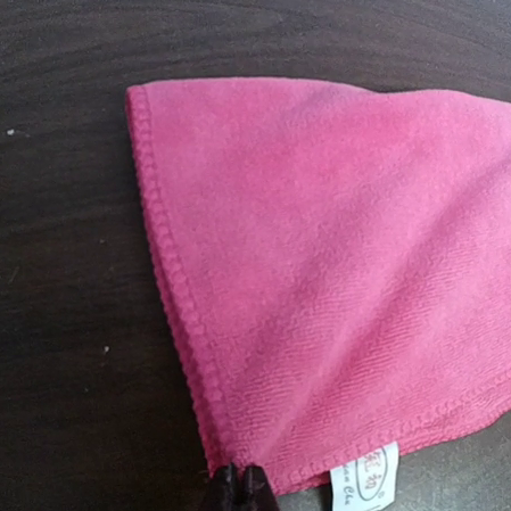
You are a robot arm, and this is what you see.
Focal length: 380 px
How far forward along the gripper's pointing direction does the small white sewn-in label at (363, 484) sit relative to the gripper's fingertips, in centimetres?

0.9 cm.

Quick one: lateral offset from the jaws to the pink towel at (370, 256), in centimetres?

Right: 4.3 cm.

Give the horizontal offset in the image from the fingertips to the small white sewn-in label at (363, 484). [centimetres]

Right: 4.1 cm.

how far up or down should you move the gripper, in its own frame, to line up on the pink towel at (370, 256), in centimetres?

Up: 4.5 cm.

